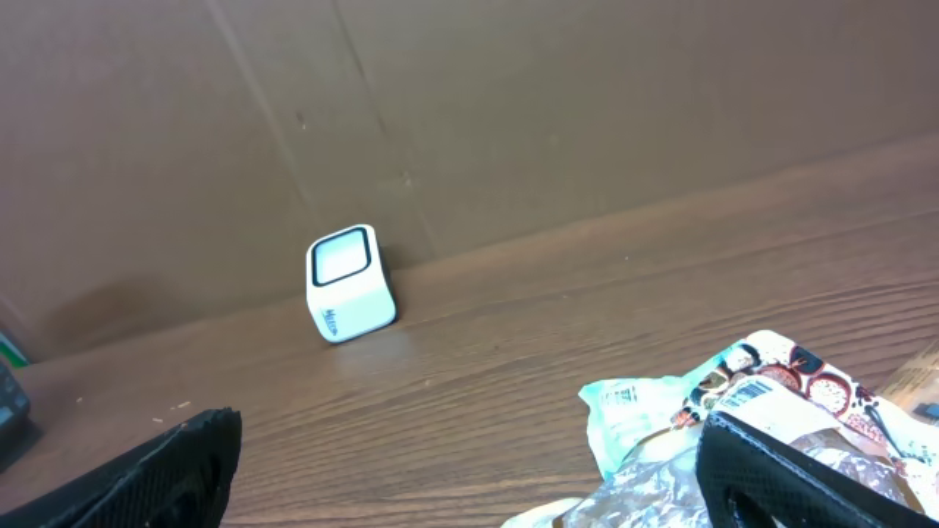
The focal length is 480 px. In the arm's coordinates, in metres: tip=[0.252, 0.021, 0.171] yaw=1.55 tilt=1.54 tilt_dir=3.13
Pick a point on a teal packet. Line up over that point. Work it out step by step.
Teal packet: pixel (646, 412)
Spot straight below the gripper: below the image
Error right in the image ≈ 0.058 m
Error up in the image ≈ 0.141 m
Image right, in the arm's axes = (cos(yaw), sin(yaw)) = (cos(1.55), sin(1.55)) = (0.021, 1.000)
Image up, in the arm's axes = (-sin(yaw), cos(yaw)) = (-1.000, 0.021)
Move = error right × image right + error up × image up = 0.058 × (0.021, 1.000) + 0.141 × (-1.000, 0.021) = (-0.140, 0.061) m
New position = tip + move = (0.252, 0.021) + (-0.140, 0.061) = (0.112, 0.082) m
Length of the move = √((-0.140)² + 0.061²) = 0.153 m
Lined up to begin with (within 0.02 m)? 0.153 ≥ 0.02, so no
